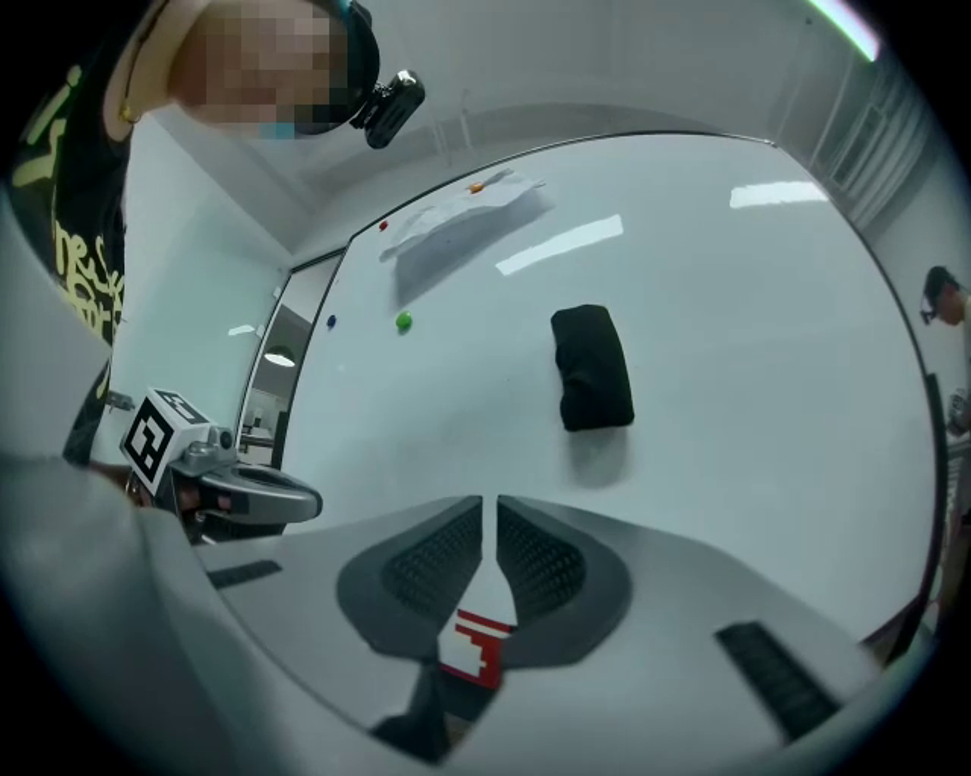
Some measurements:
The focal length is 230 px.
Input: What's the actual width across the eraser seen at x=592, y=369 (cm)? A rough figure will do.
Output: 6
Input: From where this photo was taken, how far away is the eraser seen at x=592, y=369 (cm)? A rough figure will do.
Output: 17
